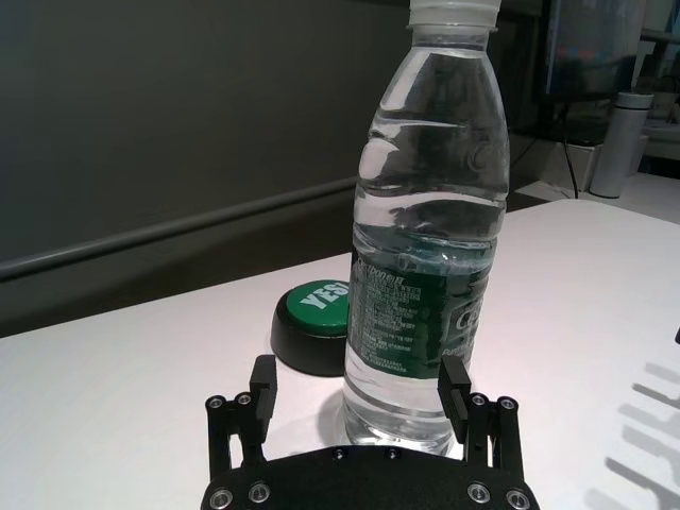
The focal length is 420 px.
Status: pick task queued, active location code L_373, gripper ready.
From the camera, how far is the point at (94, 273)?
0.707 metres

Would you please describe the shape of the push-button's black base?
Round, like a low dome.

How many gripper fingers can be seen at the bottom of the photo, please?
Two gripper fingers.

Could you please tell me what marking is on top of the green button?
The green button has the word "YES!" printed on it in white letters.

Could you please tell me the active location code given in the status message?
L_373

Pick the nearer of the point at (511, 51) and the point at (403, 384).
the point at (403, 384)

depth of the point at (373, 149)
0.155 metres

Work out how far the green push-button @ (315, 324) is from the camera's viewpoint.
0.272 metres

